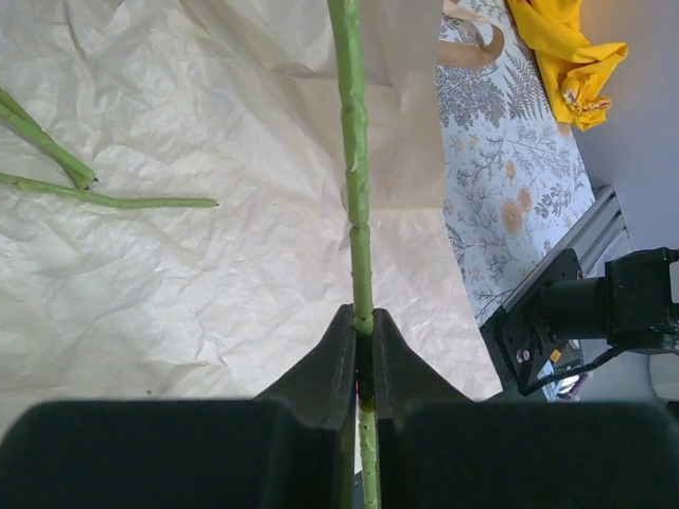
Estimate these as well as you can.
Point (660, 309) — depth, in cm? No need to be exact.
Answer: The depth is 35 centimetres.
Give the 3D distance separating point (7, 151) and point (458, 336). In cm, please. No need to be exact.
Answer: Roughly 29 centimetres.
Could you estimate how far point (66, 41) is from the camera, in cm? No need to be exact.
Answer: About 23 centimetres from the camera.
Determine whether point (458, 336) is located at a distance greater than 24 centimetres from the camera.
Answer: Yep
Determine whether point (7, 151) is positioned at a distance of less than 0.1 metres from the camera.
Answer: Nope
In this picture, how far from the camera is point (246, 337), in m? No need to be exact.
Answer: Estimated at 0.27 metres.
